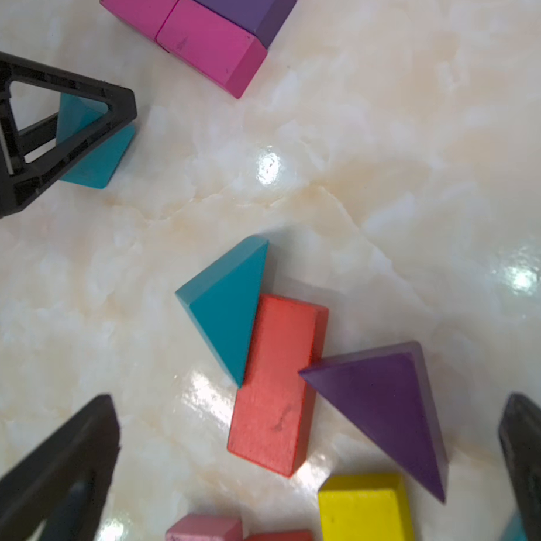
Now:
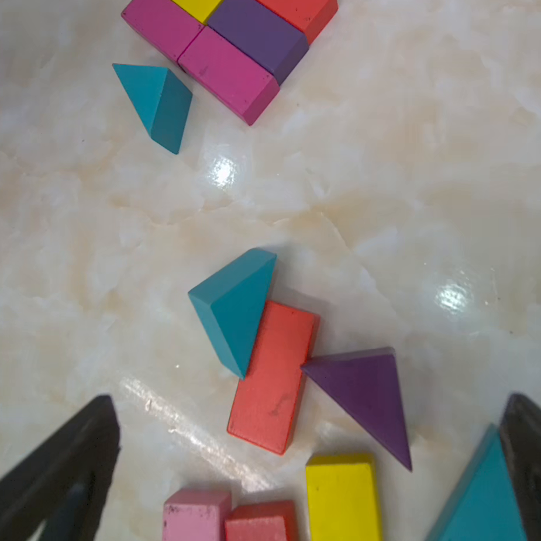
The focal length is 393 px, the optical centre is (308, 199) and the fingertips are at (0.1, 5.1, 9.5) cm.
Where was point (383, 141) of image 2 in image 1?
[389, 92]
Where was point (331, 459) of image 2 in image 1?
[349, 484]
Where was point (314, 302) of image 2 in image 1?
[321, 292]
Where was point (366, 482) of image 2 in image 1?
[391, 512]
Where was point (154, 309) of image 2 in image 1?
[151, 313]
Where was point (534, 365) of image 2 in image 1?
out of view
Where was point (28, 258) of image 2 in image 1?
[31, 269]
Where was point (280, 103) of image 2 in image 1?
[269, 68]
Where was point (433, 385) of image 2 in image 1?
[473, 386]
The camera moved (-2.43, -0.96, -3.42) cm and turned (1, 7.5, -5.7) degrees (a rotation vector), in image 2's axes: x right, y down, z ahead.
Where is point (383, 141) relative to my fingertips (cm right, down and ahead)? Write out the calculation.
Match in image 1: (389, 92)
Lens distortion: small
With the camera's turn undone = (389, 92) rotated by (-1, -7.5, 5.7) degrees = (346, 107)
Shift in x = 346 − 383 = -37 px
Pixels from centre = 346 − 308 = 38 px
Depth = (focal length × move right − pixels from centre × move ahead) / shift = (393 × (-2.43) − 38 × (-3.42)) / (-37) = (-954.99 − (-129.96)) / (-37) = -825.03 / (-37) = 22.3 cm
Right of the camera ≈ 4.3 cm
Down from the camera ≈ -3.1 cm
From the fingertips = (right, down, depth) − fingertips = (4.3, -3.1, 22.3) − (0.1, 5.1, 9.5) = (4.2, -8.2, 12.8) cm
Between the fingers? no
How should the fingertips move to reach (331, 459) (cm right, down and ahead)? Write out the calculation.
Match in image 1: (349, 484)
Lens distortion: small
With the camera's turn undone = (349, 484) rotated by (-1, -7.5, 5.7) degrees = (269, 495)
Shift in x = 269 − 331 = -62 px
Pixels from centre = 269 − 308 = -39 px
Depth = (focal length × move right − pixels from centre × move ahead) / shift = (393 × (-2.43) − (-39) × (-3.42)) / (-62) = (-954.99 − 133.38) / (-62) = -1088.37 / (-62) = 17.6 cm
Right of the camera ≈ 1.0 cm
Down from the camera ≈ 10.9 cm
From the fingertips = (right, down, depth) − fingertips = (1.0, 10.9, 17.6) − (0.1, 5.1, 9.5) = (0.9, 5.8, 8.1) cm
Between the fingers? no
